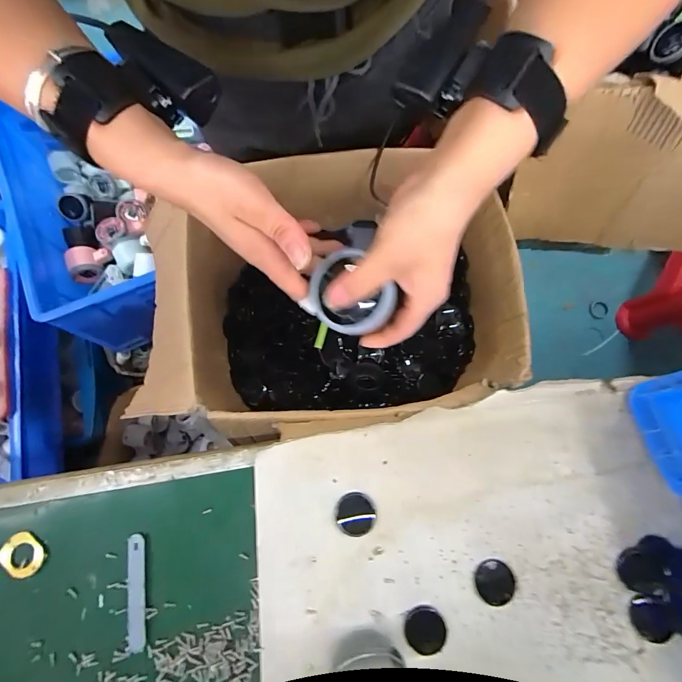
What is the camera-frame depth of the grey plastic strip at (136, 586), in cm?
33.8
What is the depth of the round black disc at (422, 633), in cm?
33.2
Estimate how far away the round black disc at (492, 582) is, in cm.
34.2
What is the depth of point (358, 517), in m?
0.345
